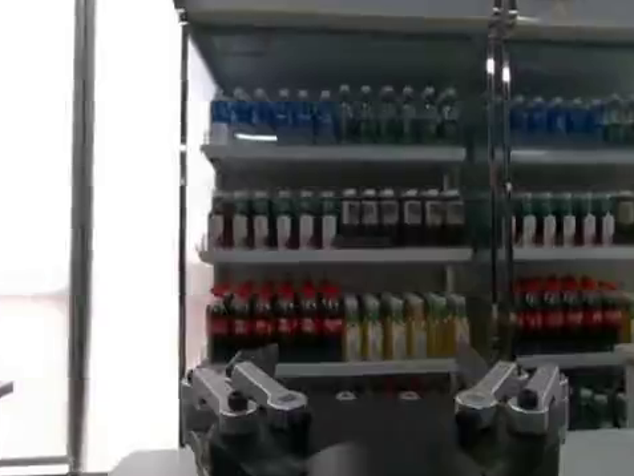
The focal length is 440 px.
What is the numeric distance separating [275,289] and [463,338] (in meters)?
0.64

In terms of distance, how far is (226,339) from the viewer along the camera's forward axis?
1392 mm

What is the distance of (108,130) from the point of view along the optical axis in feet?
6.70

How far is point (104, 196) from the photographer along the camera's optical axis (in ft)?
6.63

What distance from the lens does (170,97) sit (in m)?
2.06

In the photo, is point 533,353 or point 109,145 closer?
point 533,353

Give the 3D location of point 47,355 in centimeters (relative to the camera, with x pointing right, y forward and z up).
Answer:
(-118.1, 197.6, -51.7)

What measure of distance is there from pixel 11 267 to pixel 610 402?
8.029 feet

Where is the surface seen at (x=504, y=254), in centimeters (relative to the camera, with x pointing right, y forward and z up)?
(56.6, 128.8, -5.0)

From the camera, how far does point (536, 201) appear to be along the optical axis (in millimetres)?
1490

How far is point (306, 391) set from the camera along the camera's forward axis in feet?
5.11

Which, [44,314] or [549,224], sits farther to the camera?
[44,314]

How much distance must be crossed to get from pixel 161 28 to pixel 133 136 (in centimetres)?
52.2

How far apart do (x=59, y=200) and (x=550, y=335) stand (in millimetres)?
2094

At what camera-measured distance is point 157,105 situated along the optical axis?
2.05 metres

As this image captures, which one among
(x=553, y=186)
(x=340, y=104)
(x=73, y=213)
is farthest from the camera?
(x=73, y=213)

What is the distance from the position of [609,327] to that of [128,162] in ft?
6.72

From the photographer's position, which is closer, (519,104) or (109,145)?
(519,104)

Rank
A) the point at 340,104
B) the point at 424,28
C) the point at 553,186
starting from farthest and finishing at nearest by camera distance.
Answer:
the point at 553,186 > the point at 340,104 > the point at 424,28

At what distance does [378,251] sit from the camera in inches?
55.46

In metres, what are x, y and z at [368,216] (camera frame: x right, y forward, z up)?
(0.174, 1.456, 0.072)

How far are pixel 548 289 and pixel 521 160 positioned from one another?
0.46 metres

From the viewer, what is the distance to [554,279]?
1.58 metres
